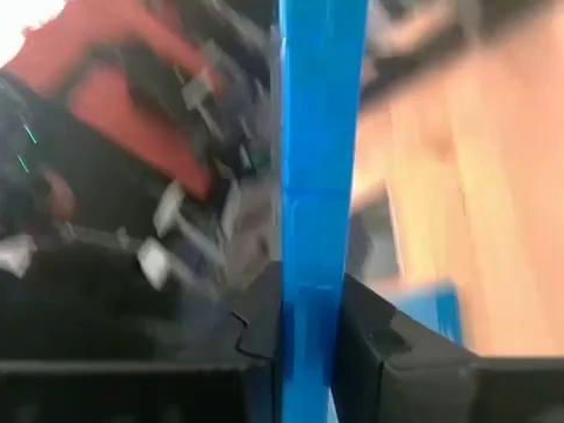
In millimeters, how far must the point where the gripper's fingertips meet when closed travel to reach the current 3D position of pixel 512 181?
404

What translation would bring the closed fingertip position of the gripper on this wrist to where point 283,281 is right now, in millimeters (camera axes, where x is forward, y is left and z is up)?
(-32, 6, 4)

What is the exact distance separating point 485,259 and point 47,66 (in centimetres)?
251.8

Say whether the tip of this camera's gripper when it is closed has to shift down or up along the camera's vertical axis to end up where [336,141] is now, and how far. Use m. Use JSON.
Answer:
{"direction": "up", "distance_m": 0.030}

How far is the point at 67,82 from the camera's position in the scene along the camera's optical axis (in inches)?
85.85

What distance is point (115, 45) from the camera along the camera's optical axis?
245.5 centimetres

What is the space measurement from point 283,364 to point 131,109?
2.587 meters

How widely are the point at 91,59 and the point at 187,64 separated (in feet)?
2.240

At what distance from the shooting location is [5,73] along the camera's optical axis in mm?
1995

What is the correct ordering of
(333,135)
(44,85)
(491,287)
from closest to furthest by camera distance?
(333,135), (491,287), (44,85)

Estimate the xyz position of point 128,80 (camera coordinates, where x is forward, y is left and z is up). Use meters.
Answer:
(2.433, 1.006, 0.859)

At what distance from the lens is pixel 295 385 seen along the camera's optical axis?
0.083m

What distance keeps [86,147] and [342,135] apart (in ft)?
7.825

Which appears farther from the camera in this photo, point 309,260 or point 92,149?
point 92,149

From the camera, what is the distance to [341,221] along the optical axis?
0.072 m

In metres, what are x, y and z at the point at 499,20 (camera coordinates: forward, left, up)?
(0.569, -0.325, 0.285)

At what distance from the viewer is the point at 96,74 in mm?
2309

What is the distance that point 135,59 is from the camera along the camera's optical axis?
8.248 feet

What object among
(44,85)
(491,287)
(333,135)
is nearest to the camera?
(333,135)

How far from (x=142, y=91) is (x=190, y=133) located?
41.1 cm

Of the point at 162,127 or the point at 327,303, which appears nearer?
the point at 327,303

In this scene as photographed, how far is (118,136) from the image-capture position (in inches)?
89.37

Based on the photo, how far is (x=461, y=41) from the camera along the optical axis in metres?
0.610

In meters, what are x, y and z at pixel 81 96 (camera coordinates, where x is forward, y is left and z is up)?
(2.209, 1.201, 0.686)

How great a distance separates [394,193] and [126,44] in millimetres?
2553

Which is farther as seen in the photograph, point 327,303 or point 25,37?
point 25,37

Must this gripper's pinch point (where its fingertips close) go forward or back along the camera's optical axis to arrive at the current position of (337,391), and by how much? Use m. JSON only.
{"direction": "back", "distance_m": 0.024}
